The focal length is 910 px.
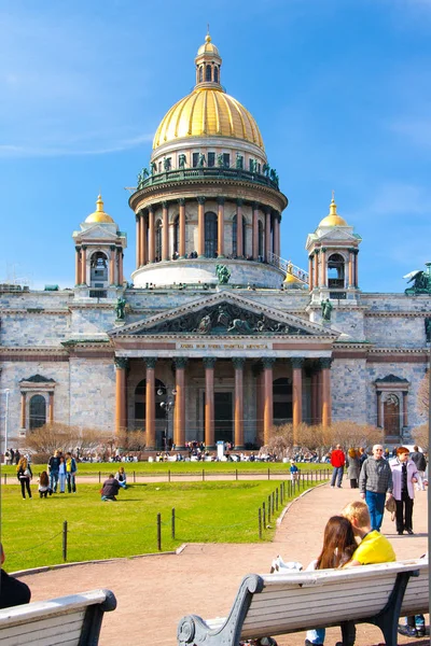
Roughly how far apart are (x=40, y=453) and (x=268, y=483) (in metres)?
26.5

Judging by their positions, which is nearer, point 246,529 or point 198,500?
point 246,529

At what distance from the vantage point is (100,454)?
68125 millimetres

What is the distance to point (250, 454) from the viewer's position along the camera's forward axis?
231 ft

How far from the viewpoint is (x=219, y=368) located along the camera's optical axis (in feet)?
262

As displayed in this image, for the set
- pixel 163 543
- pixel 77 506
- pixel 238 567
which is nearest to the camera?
pixel 238 567

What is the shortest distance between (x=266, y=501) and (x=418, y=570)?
20785 mm

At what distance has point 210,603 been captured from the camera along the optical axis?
14.3m

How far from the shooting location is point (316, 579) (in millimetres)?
9891

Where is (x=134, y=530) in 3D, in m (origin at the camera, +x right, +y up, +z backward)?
(-2.09, -5.33, -23.52)

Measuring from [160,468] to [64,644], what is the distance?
47081mm

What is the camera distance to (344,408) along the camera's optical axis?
259 ft

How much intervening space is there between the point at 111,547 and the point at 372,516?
6.04 m

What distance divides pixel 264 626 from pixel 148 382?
213 feet

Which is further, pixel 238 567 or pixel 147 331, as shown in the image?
pixel 147 331

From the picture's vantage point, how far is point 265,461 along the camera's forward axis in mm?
66125

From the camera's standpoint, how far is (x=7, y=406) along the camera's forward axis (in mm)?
77312

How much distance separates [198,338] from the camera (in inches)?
2965

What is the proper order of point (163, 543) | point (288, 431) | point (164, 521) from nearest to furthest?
point (163, 543)
point (164, 521)
point (288, 431)

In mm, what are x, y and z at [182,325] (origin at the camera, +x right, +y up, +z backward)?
(-2726, -223, -75875)

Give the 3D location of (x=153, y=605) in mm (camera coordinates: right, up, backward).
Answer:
(-965, -4403, -14242)

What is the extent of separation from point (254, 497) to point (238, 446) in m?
40.1

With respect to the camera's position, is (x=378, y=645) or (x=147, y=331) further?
(x=147, y=331)
